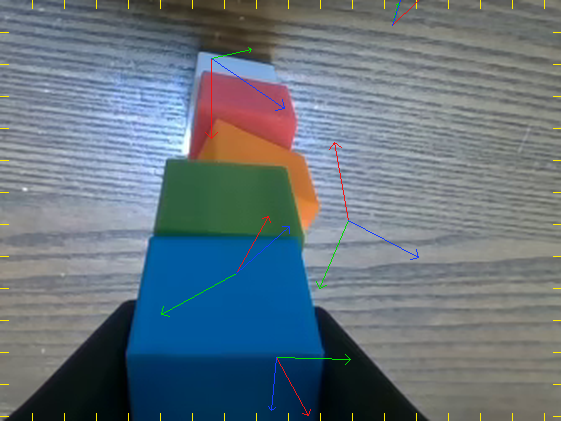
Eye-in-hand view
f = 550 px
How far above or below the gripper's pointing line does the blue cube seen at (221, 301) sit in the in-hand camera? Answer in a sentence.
In the wrist camera image, the vertical offset of the blue cube seen at (221, 301) from the gripper's pointing line is 19mm up.

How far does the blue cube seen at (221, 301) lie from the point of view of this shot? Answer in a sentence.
Seen from the camera, the blue cube seen at (221, 301) lies at a depth of 79mm.

